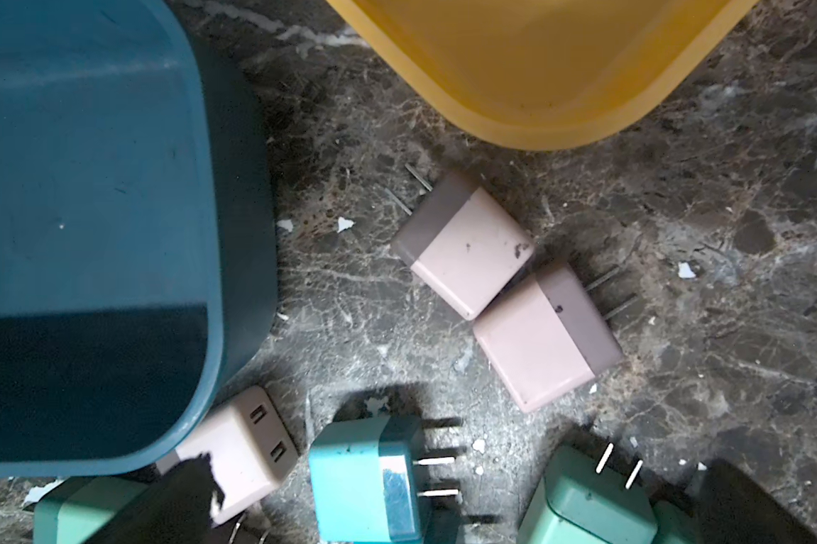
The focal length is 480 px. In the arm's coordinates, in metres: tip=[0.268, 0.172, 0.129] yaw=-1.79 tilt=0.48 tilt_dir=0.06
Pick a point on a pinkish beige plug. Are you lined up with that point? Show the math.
Pinkish beige plug: at (544, 335)
Where the gripper would land: (485, 342)
Offset right in the picture ~ 0.023 m
Offset up in the picture ~ 0.004 m
Picture right, in the arm's axes = (cos(yaw), sin(yaw)) = (cos(-1.79), sin(-1.79)) = (-0.217, -0.976)
Picture up, in the arm's axes = (-sin(yaw), cos(yaw)) = (0.976, -0.217)
Move = offset right * picture right + offset up * picture up = 0.023 * (-0.217, -0.976) + 0.004 * (0.976, -0.217) = (-0.001, -0.023) m
Target = tip + move = (0.268, 0.172) + (-0.001, -0.023) = (0.267, 0.149) m
Distance to move = sqrt((-0.001)**2 + (-0.023)**2) = 0.023 m
Lined up (within 0.02 m)? 0.023 >= 0.02, so no
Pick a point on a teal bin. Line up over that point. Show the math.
Teal bin: at (28, 241)
Where the gripper would land: (485, 342)
Offset right in the picture ~ -0.227 m
Offset up in the picture ~ 0.031 m
Picture right, in the arm's axes = (cos(yaw), sin(yaw)) = (cos(-1.79), sin(-1.79)) = (-0.217, -0.976)
Picture up, in the arm's axes = (-sin(yaw), cos(yaw)) = (0.976, -0.217)
Move = offset right * picture right + offset up * picture up = -0.227 * (-0.217, -0.976) + 0.031 * (0.976, -0.217) = (0.080, 0.215) m
Target = tip + move = (0.268, 0.172) + (0.080, 0.215) = (0.348, 0.387) m
Distance to move = sqrt(0.080**2 + 0.215**2) = 0.229 m
Lined up before moving (within 0.02 m)? 0.229 >= 0.02, so no
